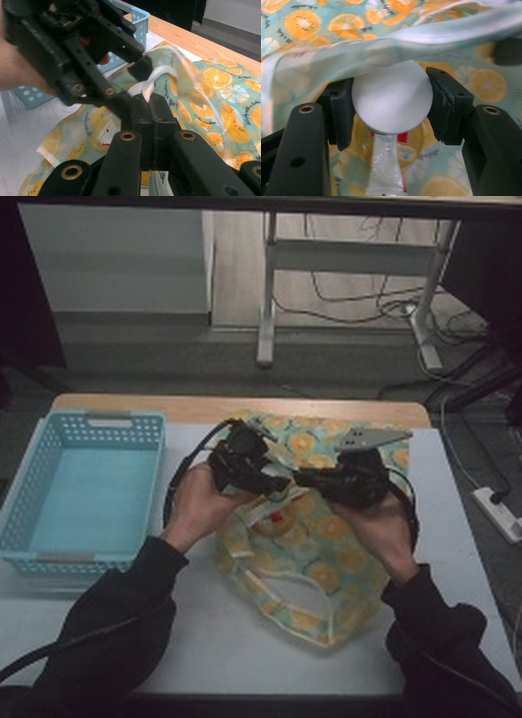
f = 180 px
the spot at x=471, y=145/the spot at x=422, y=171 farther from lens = The spot at x=422, y=171
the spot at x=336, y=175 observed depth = 17.3 centimetres
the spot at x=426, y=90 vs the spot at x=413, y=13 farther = The spot at x=413, y=13
